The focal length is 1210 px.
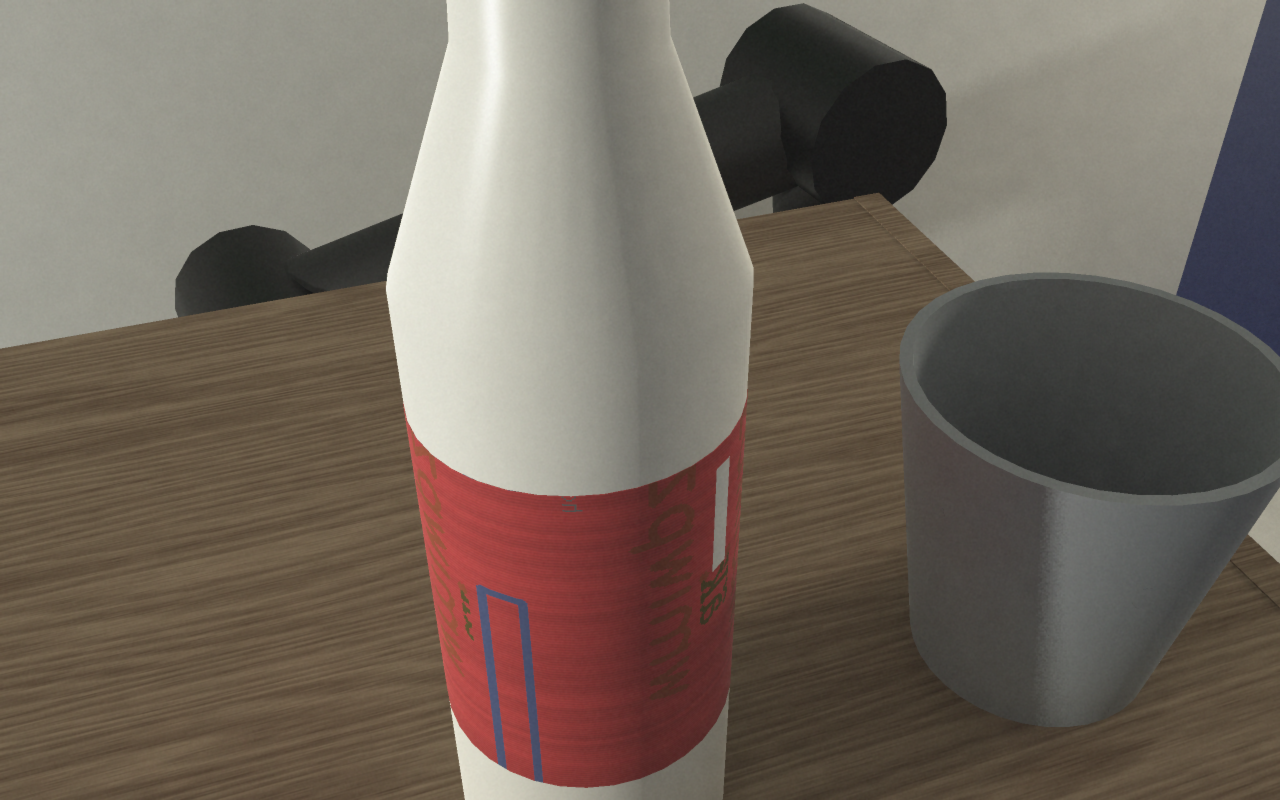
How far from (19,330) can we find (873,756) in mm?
653

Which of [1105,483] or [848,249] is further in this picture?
[848,249]

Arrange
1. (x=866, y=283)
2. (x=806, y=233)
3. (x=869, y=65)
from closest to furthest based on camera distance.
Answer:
(x=866, y=283) < (x=806, y=233) < (x=869, y=65)

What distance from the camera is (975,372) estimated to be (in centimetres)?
30.7

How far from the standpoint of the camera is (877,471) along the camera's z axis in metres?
0.370

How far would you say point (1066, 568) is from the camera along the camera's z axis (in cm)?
25.1

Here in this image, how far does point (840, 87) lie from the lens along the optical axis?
1.759 ft

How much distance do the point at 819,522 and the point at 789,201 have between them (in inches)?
11.23

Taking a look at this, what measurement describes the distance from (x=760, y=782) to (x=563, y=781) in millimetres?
66

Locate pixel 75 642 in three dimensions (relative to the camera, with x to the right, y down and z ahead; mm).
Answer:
(-148, 63, 317)

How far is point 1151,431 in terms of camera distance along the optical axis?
30.5 cm

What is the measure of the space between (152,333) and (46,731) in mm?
176

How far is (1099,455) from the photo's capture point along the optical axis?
1.038ft

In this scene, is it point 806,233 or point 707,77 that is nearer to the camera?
point 806,233

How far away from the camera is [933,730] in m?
0.293

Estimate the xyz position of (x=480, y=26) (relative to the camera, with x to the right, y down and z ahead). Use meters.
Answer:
(-0.021, -0.050, 0.162)

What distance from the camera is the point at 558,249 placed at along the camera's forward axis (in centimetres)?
17.0
